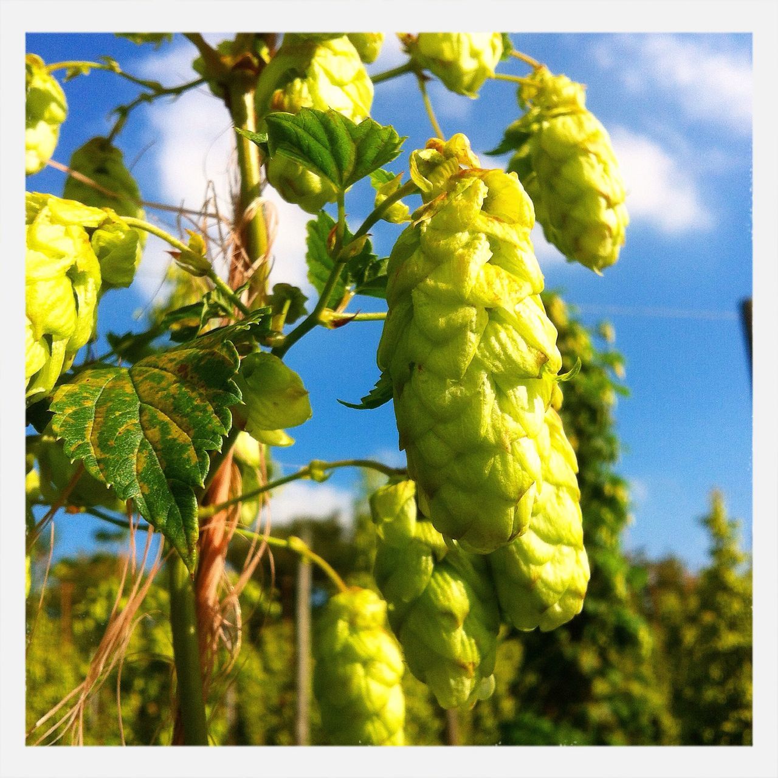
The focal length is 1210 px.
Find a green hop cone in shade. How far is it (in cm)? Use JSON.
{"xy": [467, 347], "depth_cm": 18.3}
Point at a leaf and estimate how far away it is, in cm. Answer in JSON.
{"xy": [154, 430], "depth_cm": 20.2}
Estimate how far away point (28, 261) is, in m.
0.206
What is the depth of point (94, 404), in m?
0.207
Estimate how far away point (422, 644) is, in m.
0.242
